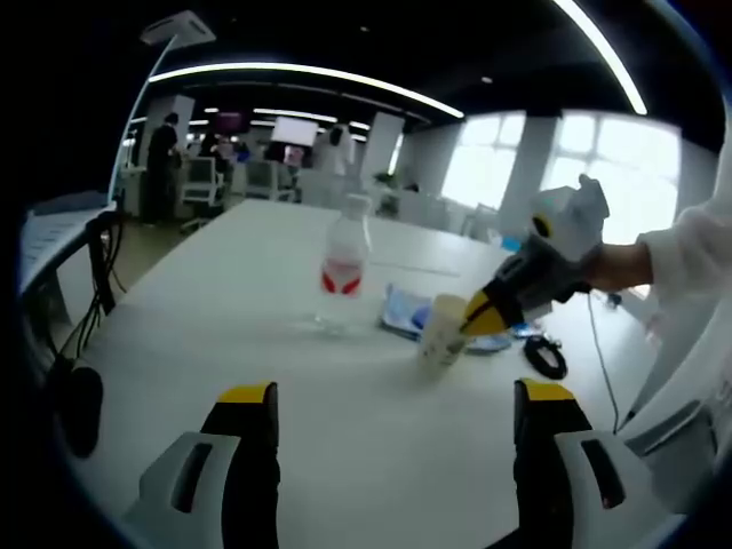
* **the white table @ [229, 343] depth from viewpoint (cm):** 23.2
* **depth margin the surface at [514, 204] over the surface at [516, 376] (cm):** 249.6
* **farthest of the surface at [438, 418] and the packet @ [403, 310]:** packet @ [403, 310]
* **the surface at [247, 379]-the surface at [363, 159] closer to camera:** surface at [247, 379]
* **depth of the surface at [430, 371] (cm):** 28.7
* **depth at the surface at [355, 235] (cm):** 26.5
